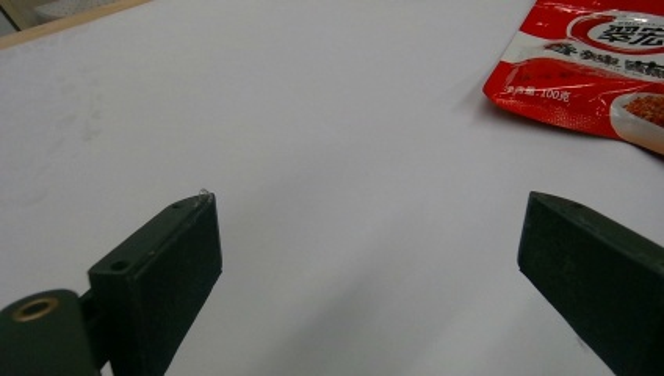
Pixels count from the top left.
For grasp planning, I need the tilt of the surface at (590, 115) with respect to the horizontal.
52°

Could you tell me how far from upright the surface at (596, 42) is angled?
86°

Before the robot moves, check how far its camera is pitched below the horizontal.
52°

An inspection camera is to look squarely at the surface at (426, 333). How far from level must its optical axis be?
90°

